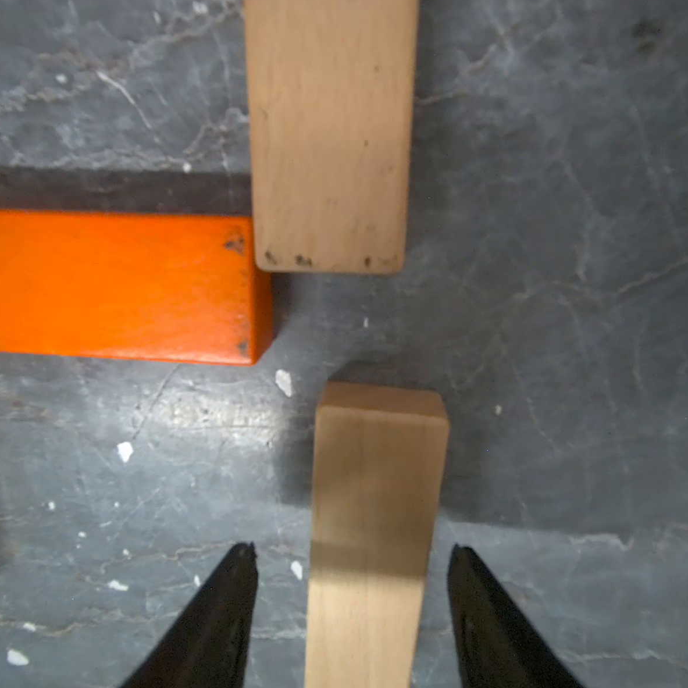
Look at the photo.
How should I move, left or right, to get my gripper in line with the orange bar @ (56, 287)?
left
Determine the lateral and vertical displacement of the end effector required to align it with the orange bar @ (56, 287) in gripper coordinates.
2.5 in to the left; 2.4 in up
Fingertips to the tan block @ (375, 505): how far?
about 0.7 in
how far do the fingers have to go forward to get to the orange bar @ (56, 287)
about 0.6 in
